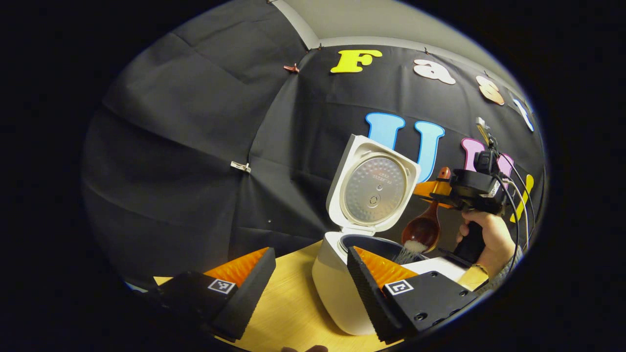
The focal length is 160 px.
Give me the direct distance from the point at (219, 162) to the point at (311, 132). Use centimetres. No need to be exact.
The segment joining the point at (219, 162) and the point at (311, 132) has a length of 44 centimetres.

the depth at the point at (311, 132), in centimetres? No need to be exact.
In camera coordinates, the point at (311, 132) has a depth of 72 centimetres.

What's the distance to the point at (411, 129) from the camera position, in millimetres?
Measured from the camera, the point at (411, 129) is 523 millimetres away.

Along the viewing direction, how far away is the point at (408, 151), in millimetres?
In this image, the depth of the point at (408, 151) is roughly 527 millimetres.

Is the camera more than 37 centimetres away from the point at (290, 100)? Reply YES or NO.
YES.

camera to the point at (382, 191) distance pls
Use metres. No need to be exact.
Measured from the camera, the point at (382, 191) is 0.40 metres away.

